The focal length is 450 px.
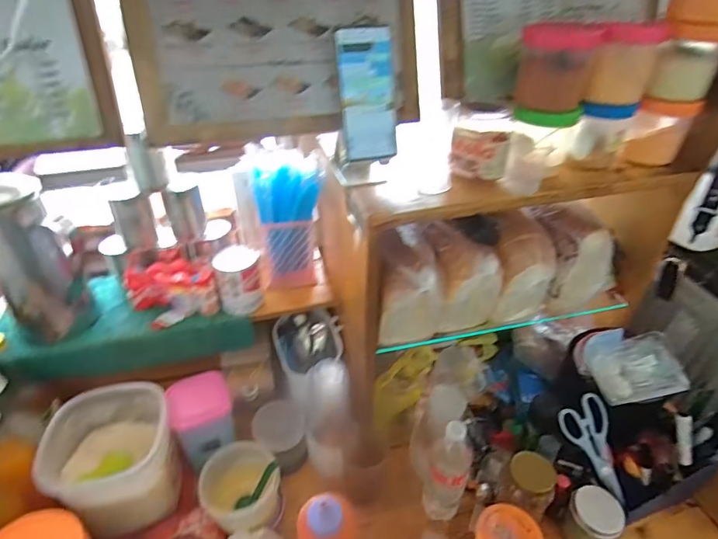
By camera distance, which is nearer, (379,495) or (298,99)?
(298,99)

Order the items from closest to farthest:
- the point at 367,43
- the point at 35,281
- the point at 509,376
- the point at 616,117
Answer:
the point at 367,43
the point at 616,117
the point at 35,281
the point at 509,376

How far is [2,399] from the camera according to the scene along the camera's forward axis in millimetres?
683

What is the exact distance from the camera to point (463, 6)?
1.909ft

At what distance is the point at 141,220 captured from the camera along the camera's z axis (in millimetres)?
760

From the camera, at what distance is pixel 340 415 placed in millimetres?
720

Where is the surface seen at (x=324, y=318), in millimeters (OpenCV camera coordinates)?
(-66, 96, 867)

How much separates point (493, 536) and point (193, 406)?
0.500 meters

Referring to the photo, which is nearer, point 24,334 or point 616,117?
point 616,117

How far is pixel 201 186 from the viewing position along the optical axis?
779 mm

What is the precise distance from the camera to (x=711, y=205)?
66.5 cm

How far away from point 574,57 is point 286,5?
1.145ft

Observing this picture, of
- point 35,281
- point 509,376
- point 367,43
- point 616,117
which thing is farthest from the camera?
point 509,376

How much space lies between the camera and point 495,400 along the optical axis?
87.3 centimetres

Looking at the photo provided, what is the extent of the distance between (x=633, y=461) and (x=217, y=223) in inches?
31.64

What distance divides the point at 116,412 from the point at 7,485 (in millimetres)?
160

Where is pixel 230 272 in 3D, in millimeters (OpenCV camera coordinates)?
(-214, 5, 743)

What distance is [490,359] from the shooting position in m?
0.959

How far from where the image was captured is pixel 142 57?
50.7cm

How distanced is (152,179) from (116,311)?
0.255 m

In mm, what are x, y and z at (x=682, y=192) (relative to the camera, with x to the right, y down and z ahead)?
(493, -118, 679)

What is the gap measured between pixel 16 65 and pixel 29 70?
11 millimetres

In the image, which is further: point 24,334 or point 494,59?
point 24,334
